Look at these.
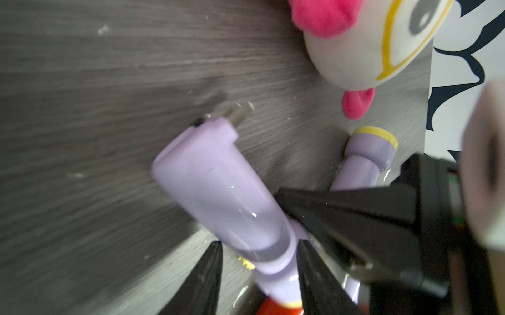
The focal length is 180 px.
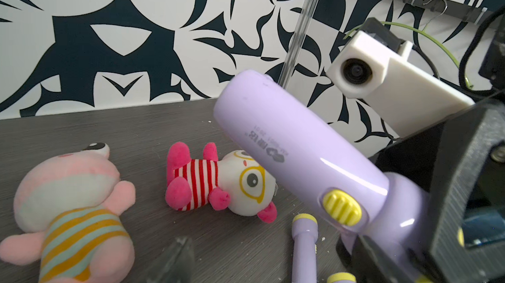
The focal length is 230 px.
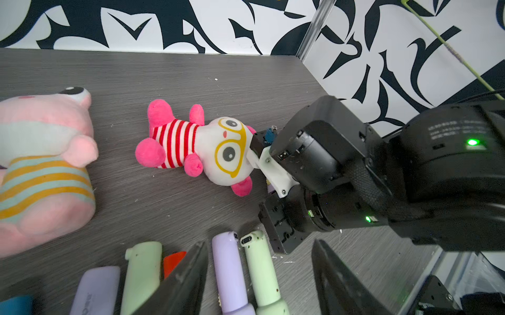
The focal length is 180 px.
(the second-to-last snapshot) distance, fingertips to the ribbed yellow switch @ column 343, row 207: 4 centimeters
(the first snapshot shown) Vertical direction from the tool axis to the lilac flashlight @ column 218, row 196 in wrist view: up
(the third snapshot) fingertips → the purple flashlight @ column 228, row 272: 17 centimeters
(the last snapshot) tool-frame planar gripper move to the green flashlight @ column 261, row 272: right: 1 centimeter / down: 17 centimeters
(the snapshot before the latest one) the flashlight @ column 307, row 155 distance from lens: 10 centimeters
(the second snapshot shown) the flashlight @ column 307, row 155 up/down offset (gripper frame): up: 3 centimeters
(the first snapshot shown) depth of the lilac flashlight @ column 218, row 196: 7 centimeters
